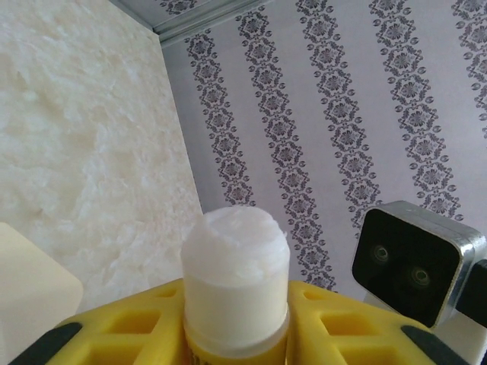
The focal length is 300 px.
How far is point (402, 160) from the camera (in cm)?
60.4
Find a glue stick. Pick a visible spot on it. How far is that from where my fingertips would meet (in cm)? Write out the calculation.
Where the fingertips would meet: pixel (241, 294), depth ≈ 9.4 cm
Glue stick: pixel (236, 249), depth ≈ 5.9 cm
Forward = object depth − fingertip depth = 5.9 − 9.4 = -3.5 cm
Right of the fingertips ≈ -0.1 cm
Down from the fingertips ≈ -2.2 cm
Straight-line distance = √(forward² + right² + down²) = √((-3.5)² + (-0.1)² + (-2.2)²) = 4.1 cm
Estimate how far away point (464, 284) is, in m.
0.114
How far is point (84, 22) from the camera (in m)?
0.438
